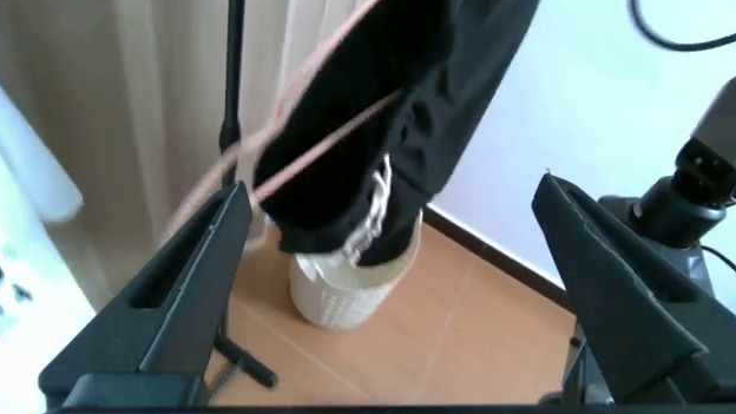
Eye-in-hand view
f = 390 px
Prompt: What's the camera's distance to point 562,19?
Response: 109.6 cm

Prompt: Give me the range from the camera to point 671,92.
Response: 108.1 cm

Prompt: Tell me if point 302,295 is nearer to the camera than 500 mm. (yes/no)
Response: No

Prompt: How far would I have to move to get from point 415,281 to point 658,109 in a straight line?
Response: 98.3 cm

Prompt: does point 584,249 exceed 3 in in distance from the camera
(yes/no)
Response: Yes

